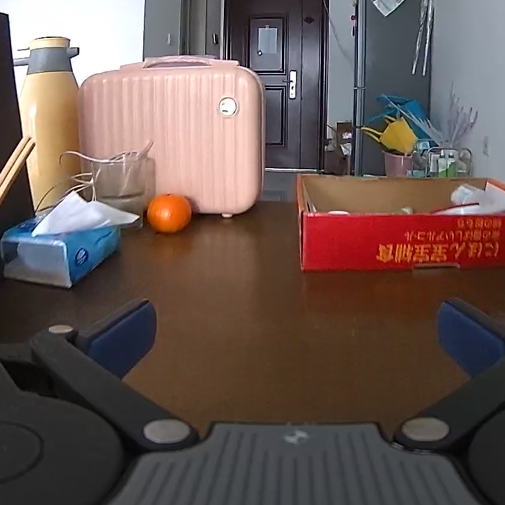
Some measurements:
How far do you reckon the cardboard box at x=354, y=224 is from the orange at x=170, y=211? (in centimeters) Format: JSON
Answer: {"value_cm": 27.3}
I'm curious how wide the orange at x=170, y=211 is. (in centimeters) Format: JSON
Answer: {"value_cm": 6.5}
